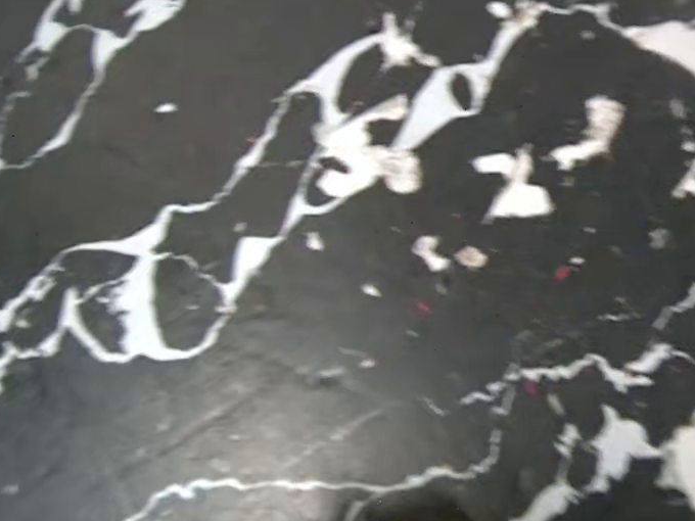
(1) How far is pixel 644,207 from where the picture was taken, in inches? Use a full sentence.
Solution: Relative to the camera, pixel 644,207 sits at a depth of 4.4 inches.
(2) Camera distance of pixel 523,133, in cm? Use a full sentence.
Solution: The depth of pixel 523,133 is 12.1 centimetres.
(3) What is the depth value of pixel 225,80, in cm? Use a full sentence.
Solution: The distance from the camera to pixel 225,80 is 14.3 centimetres.
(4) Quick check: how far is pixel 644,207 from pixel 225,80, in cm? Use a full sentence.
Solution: The actual distance between pixel 644,207 and pixel 225,80 is close to 8.3 centimetres.
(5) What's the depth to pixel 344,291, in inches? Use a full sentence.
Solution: From the lens, pixel 344,291 is about 5.1 inches away.
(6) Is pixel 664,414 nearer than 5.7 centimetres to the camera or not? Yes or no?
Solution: no
